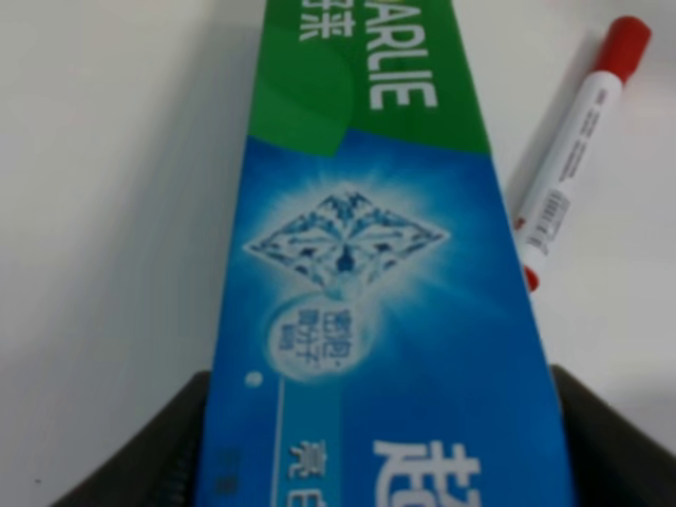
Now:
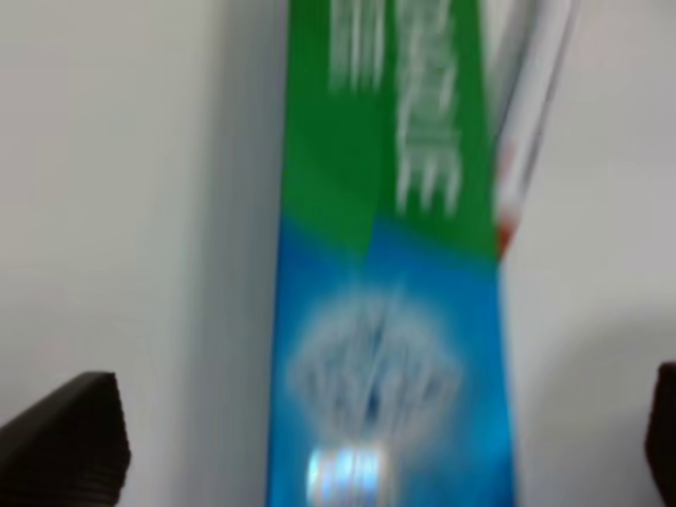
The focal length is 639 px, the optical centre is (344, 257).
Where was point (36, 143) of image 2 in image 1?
[118, 102]
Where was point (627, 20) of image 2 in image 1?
out of view
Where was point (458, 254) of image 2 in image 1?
moved
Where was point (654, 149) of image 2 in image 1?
out of view
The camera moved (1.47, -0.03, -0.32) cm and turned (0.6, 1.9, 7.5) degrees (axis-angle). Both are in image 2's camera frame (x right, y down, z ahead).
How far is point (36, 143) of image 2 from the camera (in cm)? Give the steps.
Same point in image 1: (118, 102)
Lens distortion: small
Corrected for the turn = (118, 102) rotated by (-0.6, -1.9, -7.5) degrees = (76, 140)
Shift in x = 76 - 36 = 40 px
Pixels from centre = 76 - 344 = -268 px
Depth = (focal length × move right - pixels from centre × move ahead) / shift = (639 × 1.47 - (-268) × (-0.32)) / 40 = (939.33 - 85.76) / 40 = 853.57 / 40 = 21.3 cm
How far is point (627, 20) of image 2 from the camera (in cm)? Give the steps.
Same point in image 1: out of view, so can't triangulate
Depth by eye ≈ 28.8 cm
